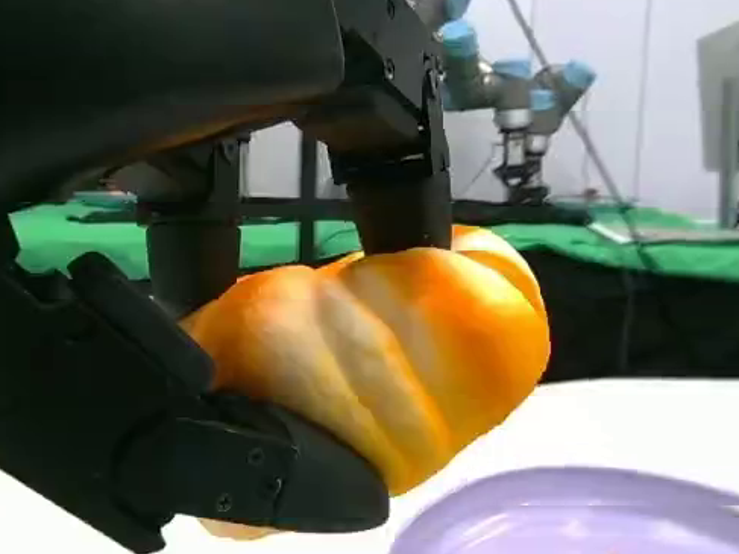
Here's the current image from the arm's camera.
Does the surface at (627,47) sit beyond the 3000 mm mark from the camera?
No
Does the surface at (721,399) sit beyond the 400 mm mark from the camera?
Yes
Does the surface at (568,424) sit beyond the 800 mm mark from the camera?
No
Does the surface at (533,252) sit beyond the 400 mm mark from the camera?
Yes
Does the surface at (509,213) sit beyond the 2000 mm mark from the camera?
No
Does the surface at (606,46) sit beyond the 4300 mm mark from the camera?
No
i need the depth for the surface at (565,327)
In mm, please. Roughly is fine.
816 mm
